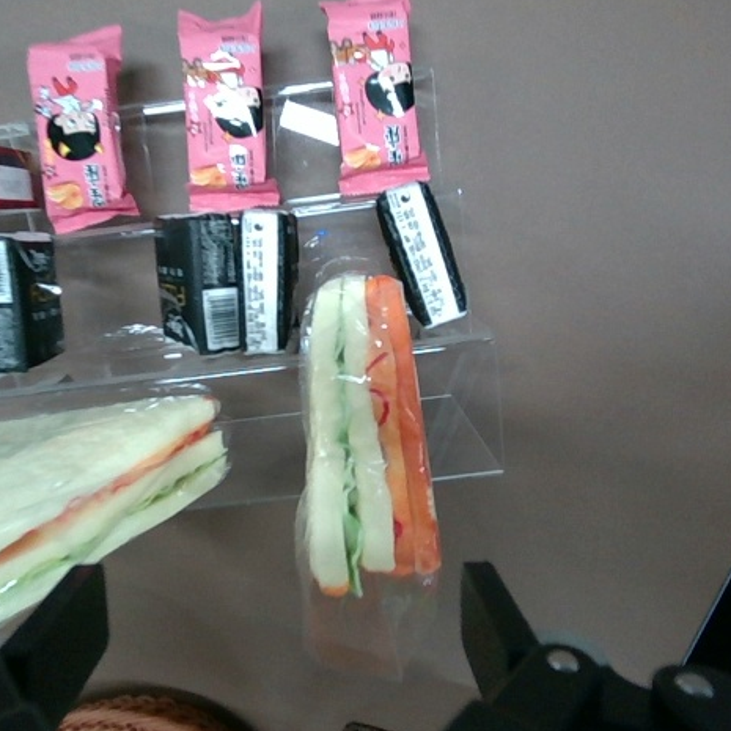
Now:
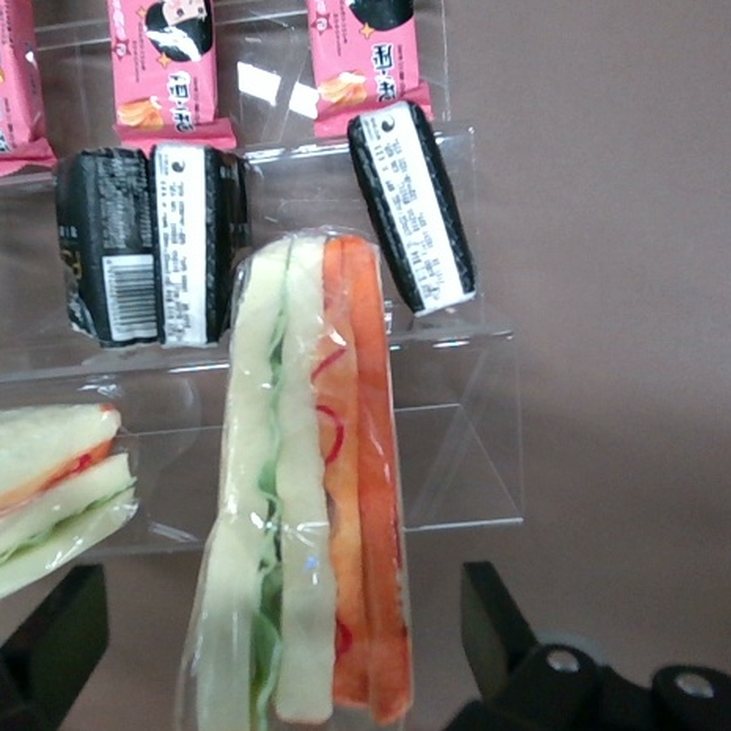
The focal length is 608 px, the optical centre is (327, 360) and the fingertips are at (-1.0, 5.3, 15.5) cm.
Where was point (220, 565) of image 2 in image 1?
[321, 487]
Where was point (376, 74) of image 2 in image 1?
[387, 147]
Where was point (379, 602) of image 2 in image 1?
[418, 506]
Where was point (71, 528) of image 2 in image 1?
[186, 484]
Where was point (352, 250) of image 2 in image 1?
[385, 286]
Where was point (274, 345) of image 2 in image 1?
[338, 351]
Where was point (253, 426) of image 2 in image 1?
[331, 403]
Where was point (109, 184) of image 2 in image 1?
[208, 239]
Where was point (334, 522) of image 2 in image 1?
[387, 460]
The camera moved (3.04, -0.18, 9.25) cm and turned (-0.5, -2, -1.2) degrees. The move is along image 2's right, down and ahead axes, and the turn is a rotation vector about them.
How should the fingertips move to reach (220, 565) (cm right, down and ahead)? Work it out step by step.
Match in image 1: (321, 487)
Lens distortion: small
Corrected for the turn = (321, 487) rotated by (0.5, 2, 1.2) degrees = (340, 482)
Disparity in x = 340 - 220 = 120 px
Pixels from centre = 340 - 327 = 13 px
Depth = (focal length · move right - pixels from centre · move ahead) / disparity = (608 · 3.04 - 13 · 9.25) / 120 = (1848.32 - 120.25) / 120 = 1728.07 / 120 = 14.4 cm
Right of the camera = (x - centre x) · depth / focal length = (220 - 327) · 14.4 / 608 = -2.5 cm
Down from the camera = (y - centre y) · depth / focal length = (565 - 360) · 14.4 / 608 = 4.9 cm
From the fingertips = (right, down, depth) - fingertips = (-2.5, 4.9, 14.4) - (-1.0, 5.3, 15.5) = (-1.5, -0.4, -1.1) cm
Is that point where the fingertips would close? yes
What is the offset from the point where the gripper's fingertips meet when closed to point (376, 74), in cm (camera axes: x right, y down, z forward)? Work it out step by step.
Match in image 1: (387, 147)
Lens distortion: small
Corrected for the turn = (387, 147) rotated by (0.5, 2, 1.2) degrees = (413, 142)
Disparity in y = 142 - 74 = 68 px
Pixels from centre = 142 - 360 = -218 px
Depth = (focal length · move down - pixels from centre · move ahead) / disparity = (608 · (-0.18) - (-218) · 9.25) / 68 = (-109.44 - (-2016.5)) / 68 = 1907.06 / 68 = 28.0 cm
Right of the camera = (x - centre x) · depth / focal length = (376 - 327) · 28.0 / 608 = 2.3 cm
Down from the camera = (y - centre y) · depth / focal length = (74 - 360) · 28.0 / 608 = -13.2 cm
From the fingertips = (right, down, depth) - fingertips = (2.3, -13.2, 28.0) - (-1.0, 5.3, 15.5) = (3.3, -18.5, 12.5) cm
Is that point where the fingertips would close? no
